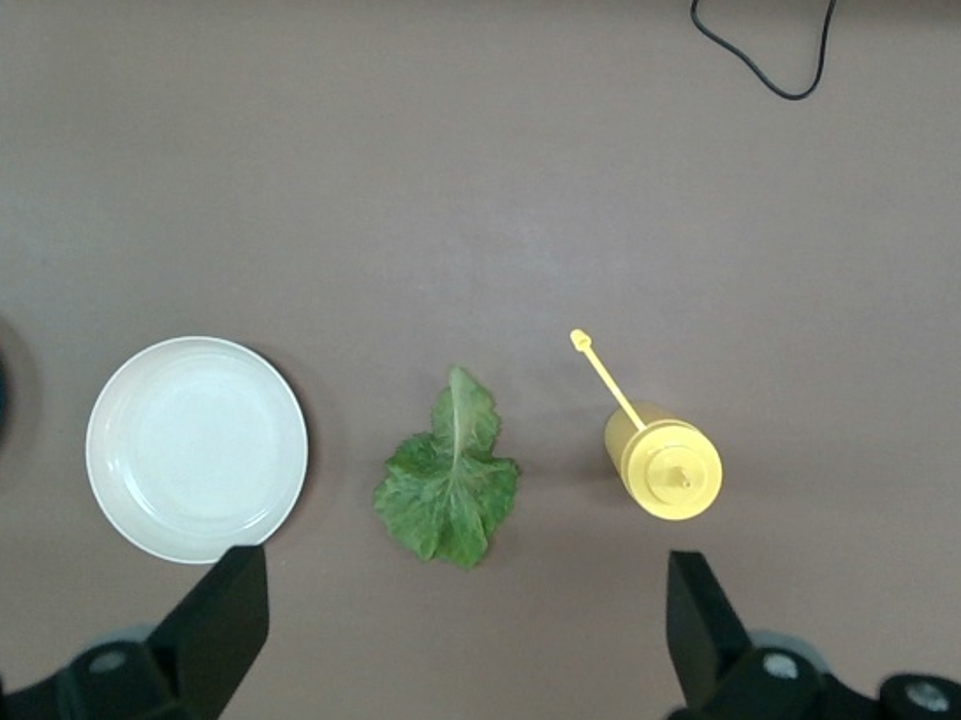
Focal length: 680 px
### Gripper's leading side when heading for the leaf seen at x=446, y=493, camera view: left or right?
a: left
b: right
a

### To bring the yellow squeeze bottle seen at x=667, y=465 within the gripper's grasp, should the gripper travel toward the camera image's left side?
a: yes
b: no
b

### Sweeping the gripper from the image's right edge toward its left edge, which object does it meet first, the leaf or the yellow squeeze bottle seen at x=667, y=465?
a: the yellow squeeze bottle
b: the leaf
a

